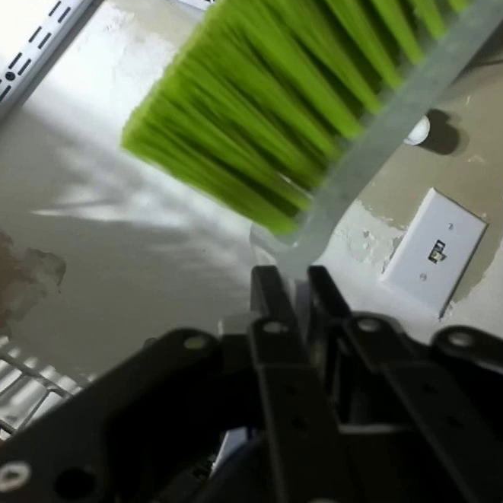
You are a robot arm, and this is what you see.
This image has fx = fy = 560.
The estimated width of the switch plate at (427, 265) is 7 cm.
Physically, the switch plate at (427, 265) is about 11 cm in length.
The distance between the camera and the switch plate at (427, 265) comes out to 55 cm.
